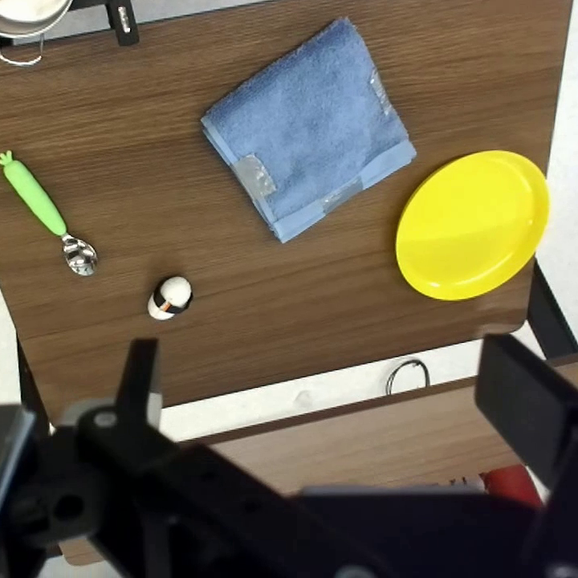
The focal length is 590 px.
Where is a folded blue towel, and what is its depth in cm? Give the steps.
Location: (312, 129)
Endpoints: (239, 181), (382, 85)
Size in the image = √((382 - 239)² + (181 - 85)²) = 172 px
Actual size ≈ 16.3 cm
Depth = focal length × actual size / size in the image = 590 × 16.3 / 172 = 55.9 cm
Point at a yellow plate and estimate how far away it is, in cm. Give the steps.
Location: (473, 225)
Endpoints: (407, 282), (539, 167)
Size in the image = √((539 - 407)² + (282 - 167)²) = 175 px
Actual size ≈ 18.5 cm
Depth = focal length × actual size / size in the image = 590 × 18.5 / 175 = 62.4 cm
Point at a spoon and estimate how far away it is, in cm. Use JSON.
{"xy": [34, 197], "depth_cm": 56.1}
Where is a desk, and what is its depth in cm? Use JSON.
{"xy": [140, 177], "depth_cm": 59.7}
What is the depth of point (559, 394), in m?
0.122
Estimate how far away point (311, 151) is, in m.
0.579
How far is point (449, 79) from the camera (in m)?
0.591
